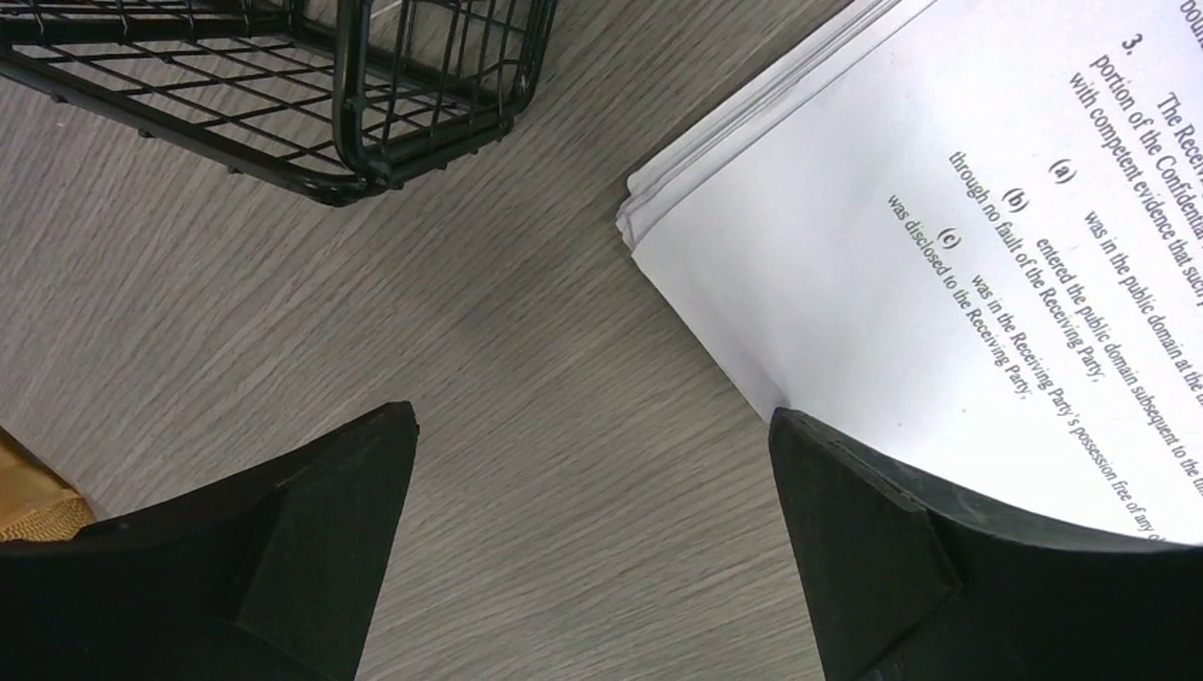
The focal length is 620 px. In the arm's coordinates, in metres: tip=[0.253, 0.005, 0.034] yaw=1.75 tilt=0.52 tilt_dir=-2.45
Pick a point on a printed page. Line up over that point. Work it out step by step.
Printed page: pixel (925, 270)
Going straight down, the gripper lands at: (610, 378)
Gap right in the picture ~ 0.072 m
Gap up in the picture ~ 0.038 m
Picture right, in the arm's axes = (cos(yaw), sin(yaw)) = (cos(1.75), sin(1.75)) = (-0.178, 0.984)
Picture up, in the arm's axes = (-sin(yaw), cos(yaw)) = (-0.984, -0.178)
Move = gap right * picture right + gap up * picture up = 0.072 * (-0.178, 0.984) + 0.038 * (-0.984, -0.178) = (-0.050, 0.064) m
Goal = tip + move = (0.253, 0.005) + (-0.050, 0.064) = (0.203, 0.069) m
Length of the move = sqrt((-0.050)**2 + 0.064**2) = 0.081 m
Lined up before the move (within 0.02 m)? 0.081 >= 0.02, so no
